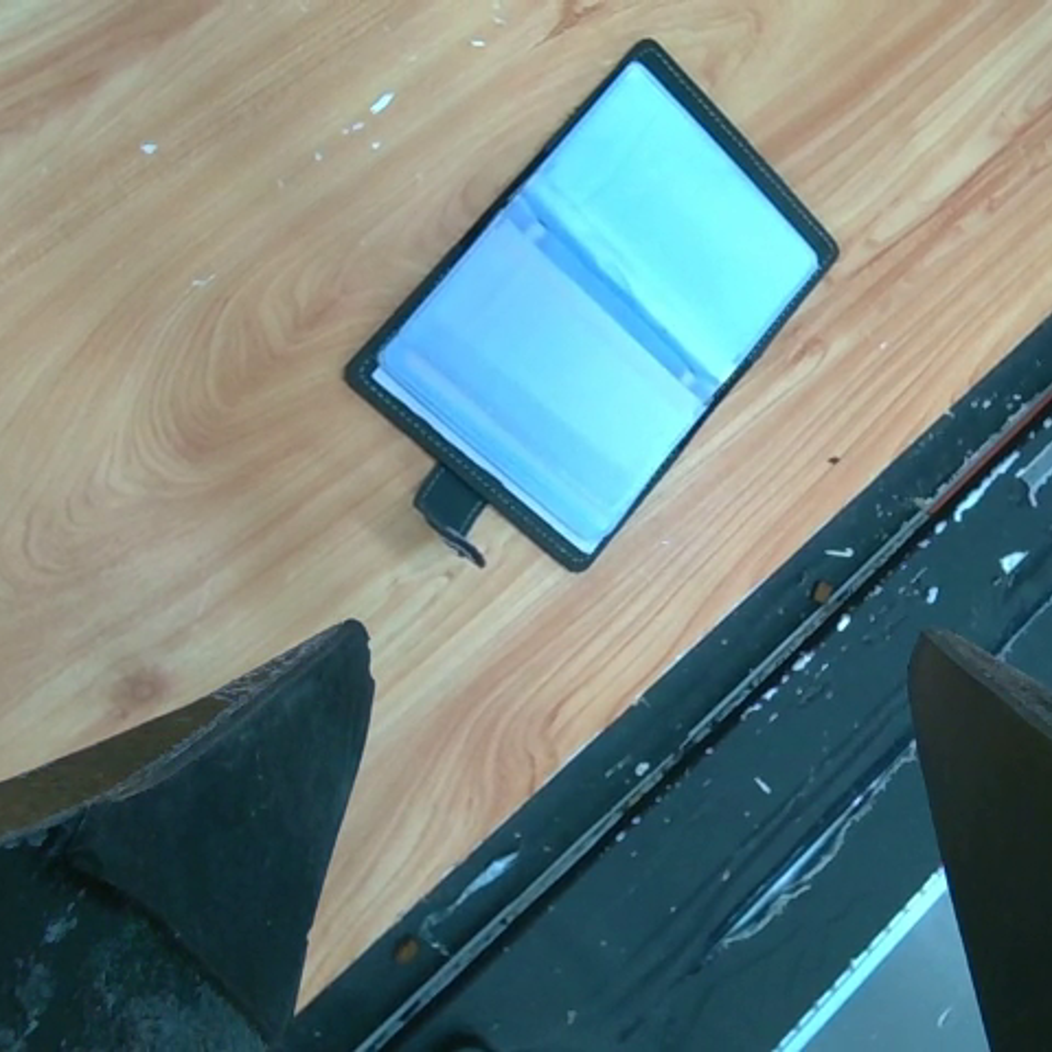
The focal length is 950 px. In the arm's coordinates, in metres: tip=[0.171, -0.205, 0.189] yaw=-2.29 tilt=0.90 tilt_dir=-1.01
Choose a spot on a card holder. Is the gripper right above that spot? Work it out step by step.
Card holder: pixel (597, 307)
Where the gripper would land: (458, 561)
Gap right in the picture: about 0.042 m
Gap up in the picture: about 0.085 m
Picture right, in the arm's axes = (cos(yaw), sin(yaw)) = (cos(-2.29), sin(-2.29)) = (-0.659, -0.752)
Picture up, in the arm's axes = (-sin(yaw), cos(yaw)) = (0.752, -0.659)
Move = gap right * picture right + gap up * picture up = 0.042 * (-0.659, -0.752) + 0.085 * (0.752, -0.659) = (0.036, -0.088) m
Target = tip + move = (0.171, -0.205) + (0.036, -0.088) = (0.207, -0.293) m
Distance to move = sqrt(0.036^2 + (-0.088)^2) = 0.095 m
Lined up (within 0.02 m)? 0.095 >= 0.02, so no
